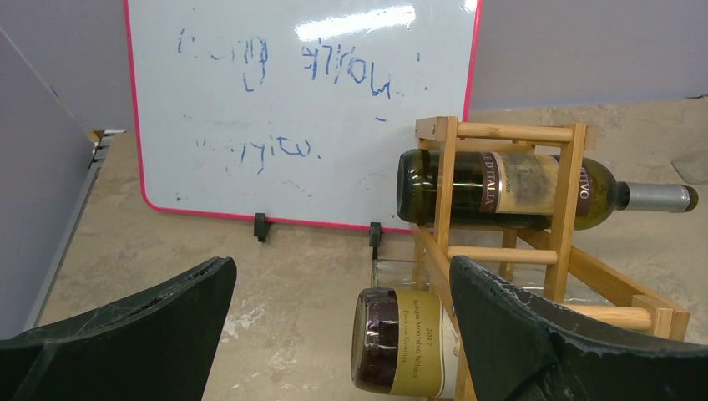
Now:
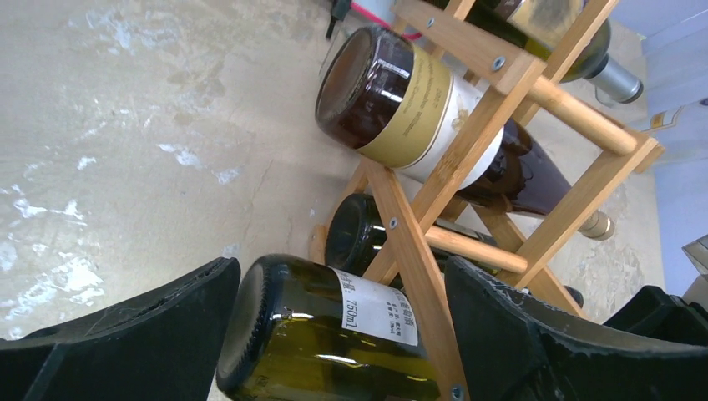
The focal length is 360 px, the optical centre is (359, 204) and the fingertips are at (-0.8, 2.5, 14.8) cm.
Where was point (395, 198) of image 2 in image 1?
out of view
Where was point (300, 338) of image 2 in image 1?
out of view
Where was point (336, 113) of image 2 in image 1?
[356, 372]
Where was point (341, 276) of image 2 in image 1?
out of view
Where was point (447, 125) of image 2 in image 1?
[450, 355]
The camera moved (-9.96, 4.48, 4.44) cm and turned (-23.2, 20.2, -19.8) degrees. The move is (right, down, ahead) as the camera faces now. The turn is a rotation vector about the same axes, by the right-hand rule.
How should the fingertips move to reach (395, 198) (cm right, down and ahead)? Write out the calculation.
In image 1: out of view, so can't triangulate
Depth by eye ≈ 22.3 cm
Right of the camera = (x - centre x) * depth / focal length = (395 - 359) * 22.3 / 360 = 2.2 cm
Down from the camera = (y - centre y) * depth / focal length = (198 - 204) * 22.3 / 360 = -0.4 cm
Offset = (right, down, depth) - fingertips = (2.2, -0.4, 22.3) - (-0.8, 2.5, 14.8) = (3.0, -2.9, 7.5) cm
Would closing now pinch that exact spot? no
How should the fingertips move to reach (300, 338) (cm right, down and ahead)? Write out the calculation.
In image 1: out of view, so can't triangulate
Depth by eye ≈ 13.9 cm
Right of the camera = (x - centre x) * depth / focal length = (300 - 359) * 13.9 / 360 = -2.3 cm
Down from the camera = (y - centre y) * depth / focal length = (338 - 204) * 13.9 / 360 = 5.2 cm
Offset = (right, down, depth) - fingertips = (-2.3, 5.2, 13.9) - (-0.8, 2.5, 14.8) = (-1.5, 2.7, -0.9) cm
Would closing now pinch that exact spot? maybe
